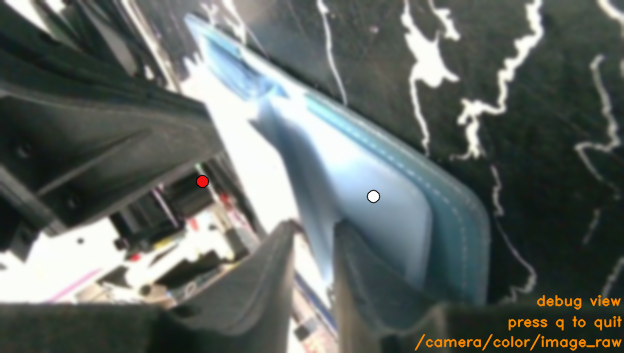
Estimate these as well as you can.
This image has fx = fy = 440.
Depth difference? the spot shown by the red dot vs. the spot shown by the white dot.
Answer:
roughly 449 mm
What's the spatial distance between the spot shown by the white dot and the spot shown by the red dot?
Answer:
roughly 475 mm
